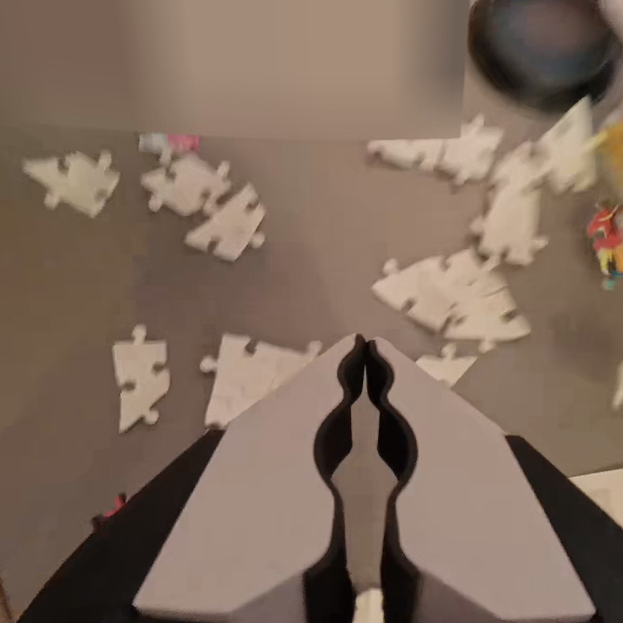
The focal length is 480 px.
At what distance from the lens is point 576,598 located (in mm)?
57

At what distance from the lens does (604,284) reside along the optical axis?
0.794 ft

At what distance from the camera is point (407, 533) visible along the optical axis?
0.227 ft

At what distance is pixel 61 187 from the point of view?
263 millimetres

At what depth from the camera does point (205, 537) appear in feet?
0.233

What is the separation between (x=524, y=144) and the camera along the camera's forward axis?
0.891 ft

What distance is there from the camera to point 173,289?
0.805 feet

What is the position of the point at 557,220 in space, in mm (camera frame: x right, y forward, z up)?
(132, 255, 46)

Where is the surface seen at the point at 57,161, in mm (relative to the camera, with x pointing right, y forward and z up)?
(-123, 268, 69)

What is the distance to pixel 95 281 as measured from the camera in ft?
0.811

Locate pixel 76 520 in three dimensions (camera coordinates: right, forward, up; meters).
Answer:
(-0.101, 0.208, -0.092)

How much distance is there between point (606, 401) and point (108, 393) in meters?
0.239

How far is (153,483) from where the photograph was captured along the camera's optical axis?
0.083 meters
